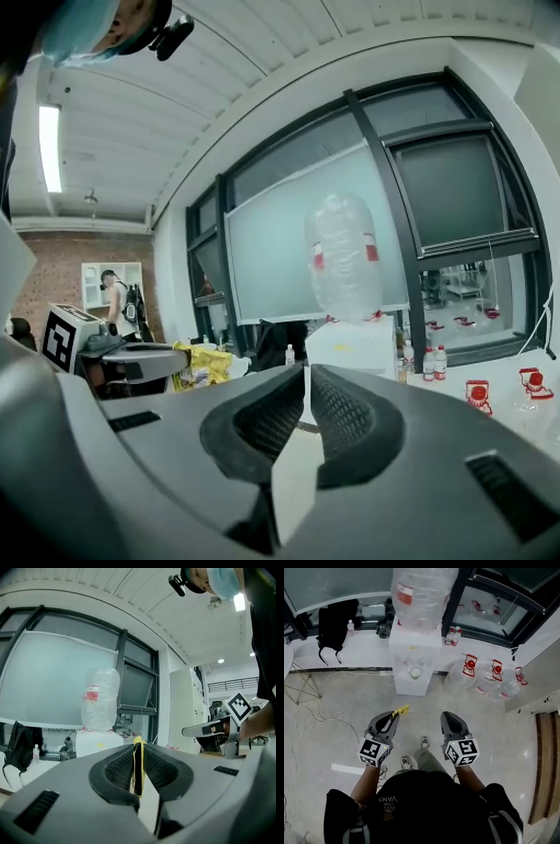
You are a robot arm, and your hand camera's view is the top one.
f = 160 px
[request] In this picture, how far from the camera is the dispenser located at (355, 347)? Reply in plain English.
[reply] The distance from the camera to the dispenser located at (355, 347) is 0.478 m.
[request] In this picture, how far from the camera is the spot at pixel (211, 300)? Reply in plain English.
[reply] The distance from the camera to the spot at pixel (211, 300) is 2.215 m.
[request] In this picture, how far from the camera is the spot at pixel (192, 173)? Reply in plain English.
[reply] The distance from the camera to the spot at pixel (192, 173) is 2.023 m.
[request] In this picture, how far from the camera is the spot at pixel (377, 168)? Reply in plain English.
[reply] The distance from the camera to the spot at pixel (377, 168) is 0.937 m.
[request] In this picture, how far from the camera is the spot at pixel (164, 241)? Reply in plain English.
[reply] The distance from the camera to the spot at pixel (164, 241) is 2.673 m.
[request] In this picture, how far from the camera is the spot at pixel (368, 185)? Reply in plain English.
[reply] The distance from the camera to the spot at pixel (368, 185) is 0.983 m.
